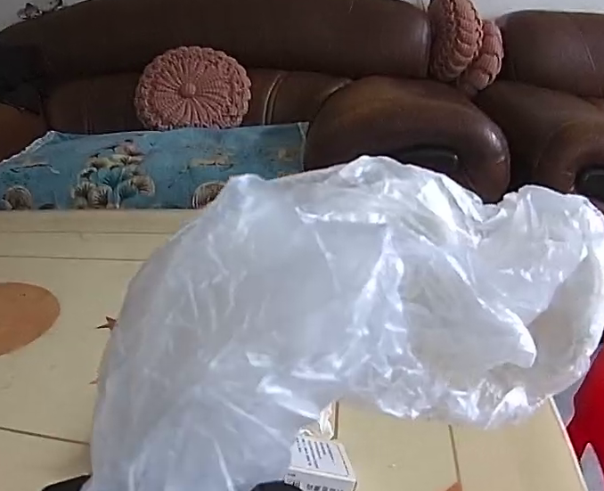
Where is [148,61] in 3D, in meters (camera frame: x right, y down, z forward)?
(-0.502, -0.645, 1.770)

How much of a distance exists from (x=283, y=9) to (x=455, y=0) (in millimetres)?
592

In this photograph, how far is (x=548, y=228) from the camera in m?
0.11

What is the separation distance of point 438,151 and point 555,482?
941 mm

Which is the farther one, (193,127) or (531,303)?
(193,127)

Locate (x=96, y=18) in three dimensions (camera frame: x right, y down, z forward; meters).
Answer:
(-0.699, -0.849, 1.777)

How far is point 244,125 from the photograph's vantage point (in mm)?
1719

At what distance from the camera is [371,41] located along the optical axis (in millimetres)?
1727

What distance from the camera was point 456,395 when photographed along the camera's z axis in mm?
109

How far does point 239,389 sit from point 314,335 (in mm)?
16

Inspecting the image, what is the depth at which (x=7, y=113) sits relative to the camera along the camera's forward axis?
1.60 meters

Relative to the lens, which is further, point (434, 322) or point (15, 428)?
point (15, 428)

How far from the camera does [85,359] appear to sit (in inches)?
19.98

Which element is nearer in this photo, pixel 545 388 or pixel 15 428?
pixel 545 388

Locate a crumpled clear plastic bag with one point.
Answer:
(347, 317)

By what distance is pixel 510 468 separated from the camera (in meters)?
0.40

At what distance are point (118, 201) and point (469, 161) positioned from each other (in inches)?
33.31

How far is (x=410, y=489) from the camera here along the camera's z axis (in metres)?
0.38
